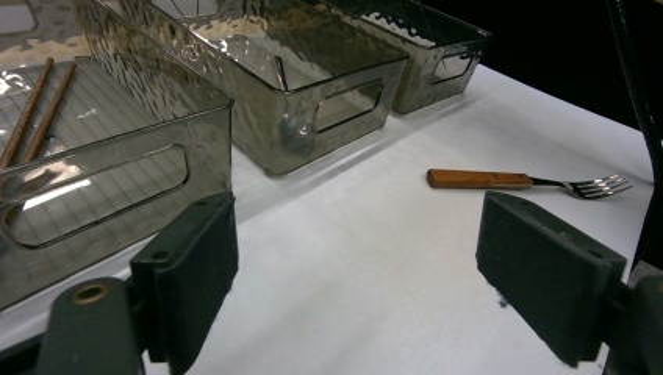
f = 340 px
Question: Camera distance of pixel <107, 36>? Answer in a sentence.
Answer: From where the picture was taken, pixel <107, 36> is about 29.5 cm away.

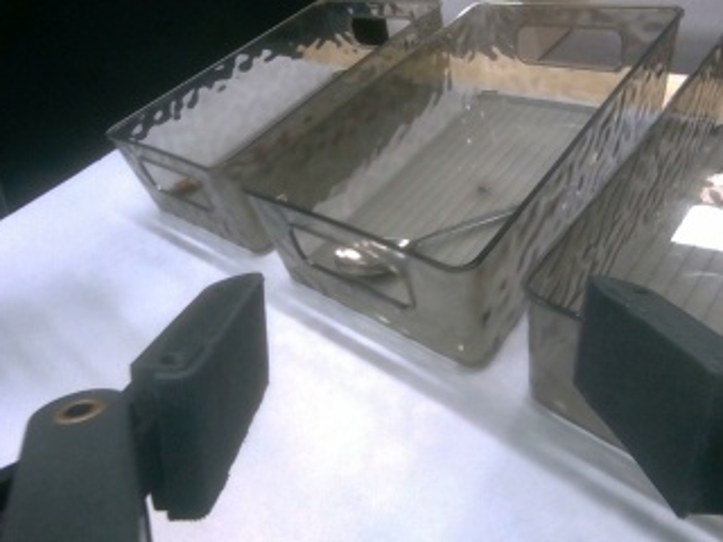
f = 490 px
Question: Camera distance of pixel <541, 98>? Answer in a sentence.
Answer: From where the picture was taken, pixel <541, 98> is about 40.8 cm away.

